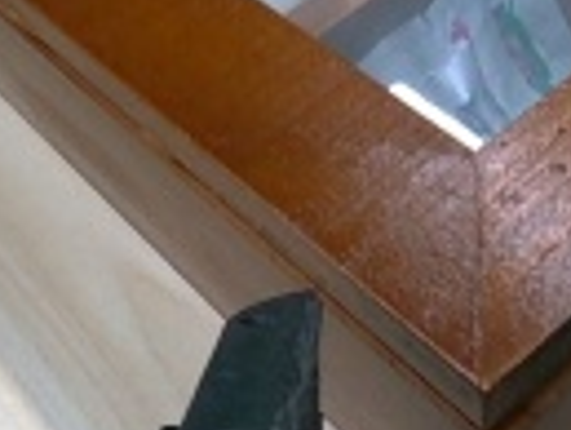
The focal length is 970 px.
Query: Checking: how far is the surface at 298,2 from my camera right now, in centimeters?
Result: 14.6 centimeters
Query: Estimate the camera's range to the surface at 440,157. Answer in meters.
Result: 0.110 meters
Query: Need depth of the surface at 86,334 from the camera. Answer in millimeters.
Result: 182 millimeters
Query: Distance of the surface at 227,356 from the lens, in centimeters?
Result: 8.3 centimeters
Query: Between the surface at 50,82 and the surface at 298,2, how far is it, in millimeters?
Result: 44 millimeters
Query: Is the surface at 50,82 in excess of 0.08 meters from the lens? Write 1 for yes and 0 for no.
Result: 1
